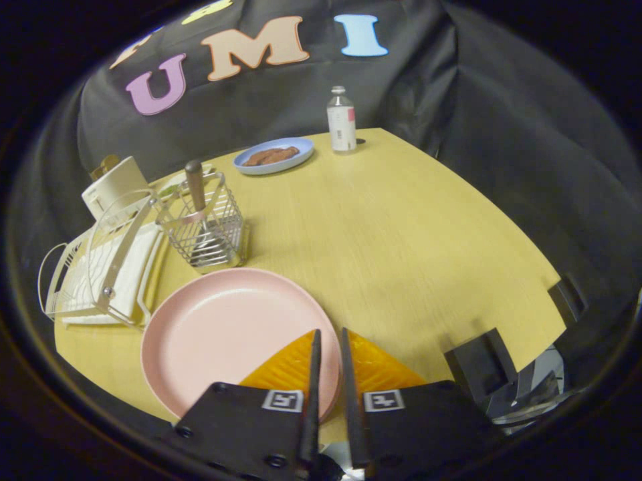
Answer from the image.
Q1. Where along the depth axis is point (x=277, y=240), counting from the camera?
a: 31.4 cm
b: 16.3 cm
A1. a: 31.4 cm

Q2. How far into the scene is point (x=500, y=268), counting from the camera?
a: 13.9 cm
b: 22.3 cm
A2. b: 22.3 cm

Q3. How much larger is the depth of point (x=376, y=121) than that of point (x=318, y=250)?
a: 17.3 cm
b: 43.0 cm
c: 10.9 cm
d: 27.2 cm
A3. b: 43.0 cm

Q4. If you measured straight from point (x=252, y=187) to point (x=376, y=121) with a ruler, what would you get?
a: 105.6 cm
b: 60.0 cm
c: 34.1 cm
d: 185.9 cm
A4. b: 60.0 cm

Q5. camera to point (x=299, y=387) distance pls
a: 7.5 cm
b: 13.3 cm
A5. a: 7.5 cm

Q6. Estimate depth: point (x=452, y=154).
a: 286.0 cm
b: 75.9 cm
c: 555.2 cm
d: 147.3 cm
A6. b: 75.9 cm

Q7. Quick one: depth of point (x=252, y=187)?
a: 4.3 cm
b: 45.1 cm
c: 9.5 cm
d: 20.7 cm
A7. b: 45.1 cm

